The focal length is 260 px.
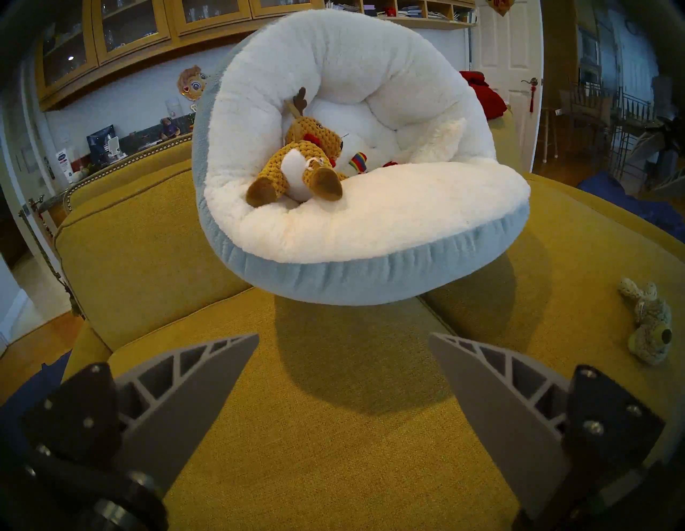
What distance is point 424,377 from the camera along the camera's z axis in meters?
0.29

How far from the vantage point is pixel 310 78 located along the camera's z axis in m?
0.32

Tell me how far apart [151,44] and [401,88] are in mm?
1493

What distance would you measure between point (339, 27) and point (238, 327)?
45.0cm

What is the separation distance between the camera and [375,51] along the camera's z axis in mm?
338

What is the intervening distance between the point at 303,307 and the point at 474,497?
12.00 inches

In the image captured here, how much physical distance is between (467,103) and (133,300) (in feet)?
2.39

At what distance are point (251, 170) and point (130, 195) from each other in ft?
1.22

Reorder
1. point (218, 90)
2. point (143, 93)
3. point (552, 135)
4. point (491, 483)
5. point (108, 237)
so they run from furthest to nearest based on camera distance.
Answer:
point (552, 135) → point (143, 93) → point (108, 237) → point (218, 90) → point (491, 483)

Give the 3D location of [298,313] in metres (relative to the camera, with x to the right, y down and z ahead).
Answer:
(-0.065, 0.071, 0.387)

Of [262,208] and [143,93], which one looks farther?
[143,93]

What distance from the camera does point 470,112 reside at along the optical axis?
1.408 feet

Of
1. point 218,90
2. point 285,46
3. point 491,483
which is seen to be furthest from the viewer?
point 285,46

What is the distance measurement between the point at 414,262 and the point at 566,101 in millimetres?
3467

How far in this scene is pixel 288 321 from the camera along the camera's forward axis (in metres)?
0.38

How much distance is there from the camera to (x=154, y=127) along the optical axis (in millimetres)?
1417

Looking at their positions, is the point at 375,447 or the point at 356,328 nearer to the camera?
the point at 375,447

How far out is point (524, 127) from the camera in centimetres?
201.8

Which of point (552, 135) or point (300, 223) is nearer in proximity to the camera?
point (300, 223)

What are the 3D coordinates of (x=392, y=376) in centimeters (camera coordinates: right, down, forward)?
(5.8, 12.8, 29.4)

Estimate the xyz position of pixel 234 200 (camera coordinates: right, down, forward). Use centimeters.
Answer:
(-10.2, -6.3, 23.9)

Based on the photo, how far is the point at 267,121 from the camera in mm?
283

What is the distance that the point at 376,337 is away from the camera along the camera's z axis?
34.1 centimetres
